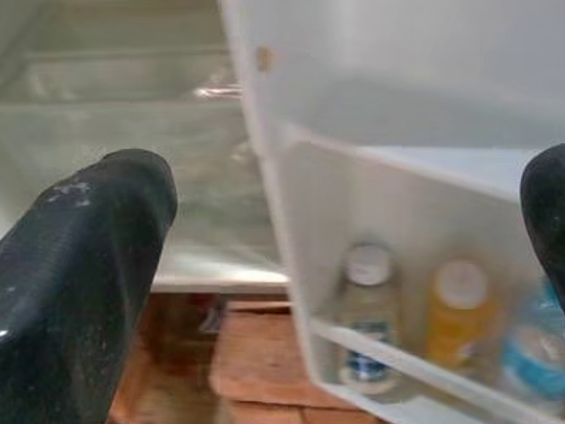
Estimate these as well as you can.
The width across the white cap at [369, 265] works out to 40 millimeters.
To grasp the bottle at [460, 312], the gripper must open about 52 millimeters.
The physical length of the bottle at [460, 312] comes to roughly 90 millimeters.
